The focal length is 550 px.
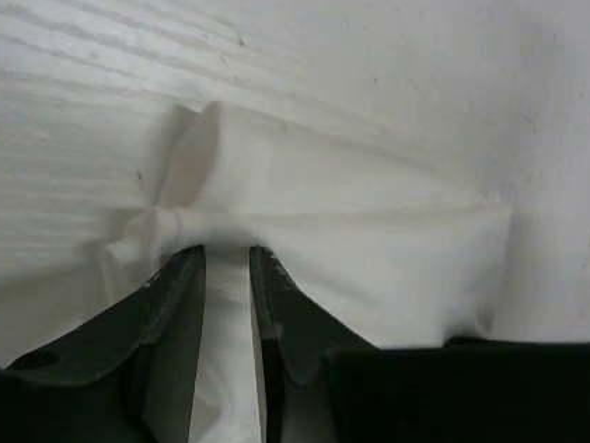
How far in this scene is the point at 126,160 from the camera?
0.465ft

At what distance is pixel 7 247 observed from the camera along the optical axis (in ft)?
0.412

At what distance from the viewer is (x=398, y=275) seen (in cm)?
21.7

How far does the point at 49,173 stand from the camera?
129mm

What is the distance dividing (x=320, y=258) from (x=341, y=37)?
75 mm

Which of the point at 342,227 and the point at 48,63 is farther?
the point at 342,227

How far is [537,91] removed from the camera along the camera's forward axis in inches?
10.78

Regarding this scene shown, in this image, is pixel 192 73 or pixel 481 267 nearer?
pixel 192 73

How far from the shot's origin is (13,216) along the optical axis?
0.411 ft

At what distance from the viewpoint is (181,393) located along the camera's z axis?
0.124m

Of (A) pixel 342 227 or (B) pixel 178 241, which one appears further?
(A) pixel 342 227

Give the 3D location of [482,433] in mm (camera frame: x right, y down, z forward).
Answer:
(11, 12, 33)

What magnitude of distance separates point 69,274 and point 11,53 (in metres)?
0.056

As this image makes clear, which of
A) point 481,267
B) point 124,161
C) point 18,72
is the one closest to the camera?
point 18,72

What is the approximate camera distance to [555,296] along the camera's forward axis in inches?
12.87

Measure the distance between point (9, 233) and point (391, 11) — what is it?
5.86 inches

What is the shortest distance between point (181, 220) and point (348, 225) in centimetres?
6.8

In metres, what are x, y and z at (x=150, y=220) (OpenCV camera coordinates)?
(-0.039, 0.000, 0.145)

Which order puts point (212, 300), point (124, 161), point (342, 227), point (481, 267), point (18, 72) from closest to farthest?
point (18, 72) → point (124, 161) → point (212, 300) → point (342, 227) → point (481, 267)

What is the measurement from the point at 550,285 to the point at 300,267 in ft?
0.649

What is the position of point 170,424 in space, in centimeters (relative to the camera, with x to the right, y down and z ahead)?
(-2.5, 4.1, 10.9)

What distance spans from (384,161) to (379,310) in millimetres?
57

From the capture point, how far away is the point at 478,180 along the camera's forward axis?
0.254 m
